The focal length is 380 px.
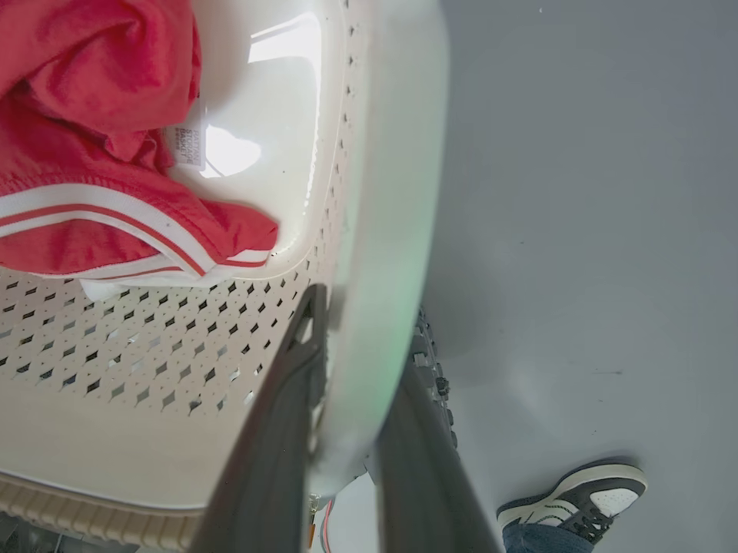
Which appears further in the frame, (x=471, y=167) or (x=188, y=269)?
(x=471, y=167)

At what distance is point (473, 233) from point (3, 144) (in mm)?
398

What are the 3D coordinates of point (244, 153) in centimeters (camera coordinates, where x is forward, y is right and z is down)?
(25.2, -8.5, -8.4)

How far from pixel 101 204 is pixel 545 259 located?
0.426 meters

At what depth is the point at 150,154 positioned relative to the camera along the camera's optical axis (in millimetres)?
227

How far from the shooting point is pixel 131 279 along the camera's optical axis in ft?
0.785

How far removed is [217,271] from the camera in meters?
0.256

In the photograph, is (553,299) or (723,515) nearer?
(553,299)

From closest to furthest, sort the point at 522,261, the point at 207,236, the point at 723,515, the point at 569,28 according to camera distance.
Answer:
1. the point at 207,236
2. the point at 569,28
3. the point at 522,261
4. the point at 723,515

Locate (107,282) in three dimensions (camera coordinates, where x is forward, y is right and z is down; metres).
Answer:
(0.239, -0.175, 0.004)

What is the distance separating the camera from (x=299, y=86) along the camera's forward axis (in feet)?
0.771

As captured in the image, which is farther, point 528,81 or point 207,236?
point 528,81

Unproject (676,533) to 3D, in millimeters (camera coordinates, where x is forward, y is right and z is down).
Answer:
(661, 521, 436)

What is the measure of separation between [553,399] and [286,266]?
1.460 ft

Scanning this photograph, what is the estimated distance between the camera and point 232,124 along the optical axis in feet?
0.805

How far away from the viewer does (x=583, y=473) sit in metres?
0.577

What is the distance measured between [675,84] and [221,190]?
417 millimetres

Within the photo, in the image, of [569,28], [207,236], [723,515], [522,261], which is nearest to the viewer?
[207,236]

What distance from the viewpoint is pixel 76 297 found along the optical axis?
240mm

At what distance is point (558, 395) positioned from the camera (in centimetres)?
53.6

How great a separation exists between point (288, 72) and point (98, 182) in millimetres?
130

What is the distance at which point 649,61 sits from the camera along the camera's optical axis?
357 millimetres

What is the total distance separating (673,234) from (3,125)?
569 millimetres
